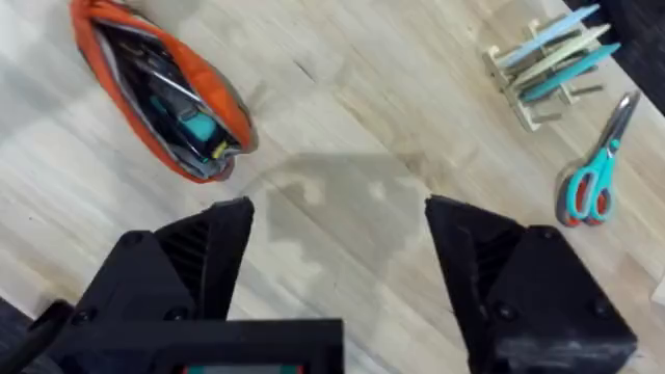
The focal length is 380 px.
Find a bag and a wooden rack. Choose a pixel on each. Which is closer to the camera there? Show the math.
Bag: pixel (124, 94), depth ~ 36.7 cm
Wooden rack: pixel (512, 96), depth ~ 50.4 cm
Comparison: 36.7 < 50.4
Closer to the camera: bag
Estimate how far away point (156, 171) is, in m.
0.47
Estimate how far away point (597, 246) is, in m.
0.55
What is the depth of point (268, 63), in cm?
47.3
